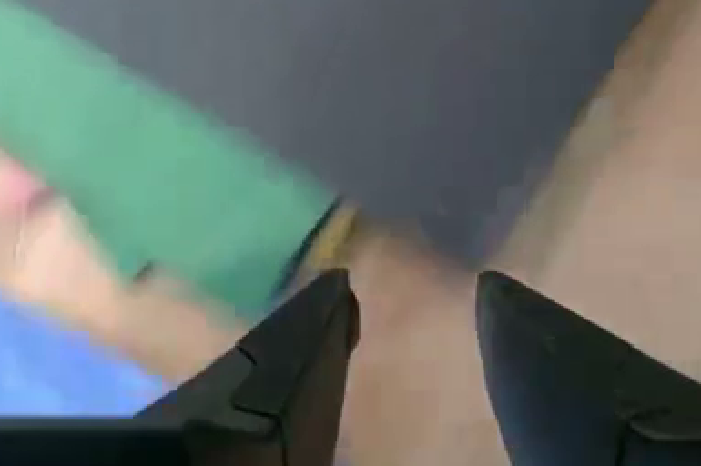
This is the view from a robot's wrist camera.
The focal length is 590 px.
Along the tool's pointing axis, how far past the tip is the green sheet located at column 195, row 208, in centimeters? 9.7
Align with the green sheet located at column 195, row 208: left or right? left
